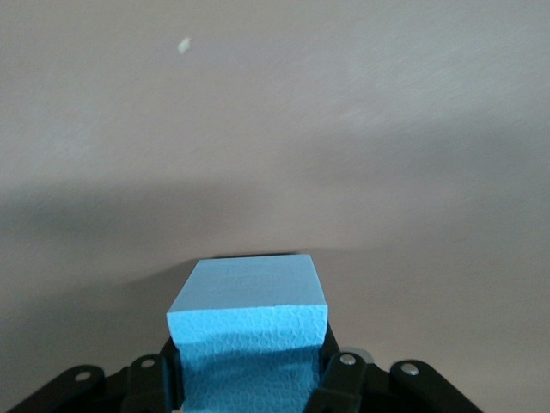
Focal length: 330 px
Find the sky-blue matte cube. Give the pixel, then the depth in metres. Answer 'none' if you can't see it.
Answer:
(248, 323), 0.13 metres
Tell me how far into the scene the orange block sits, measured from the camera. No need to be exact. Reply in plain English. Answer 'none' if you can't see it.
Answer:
none
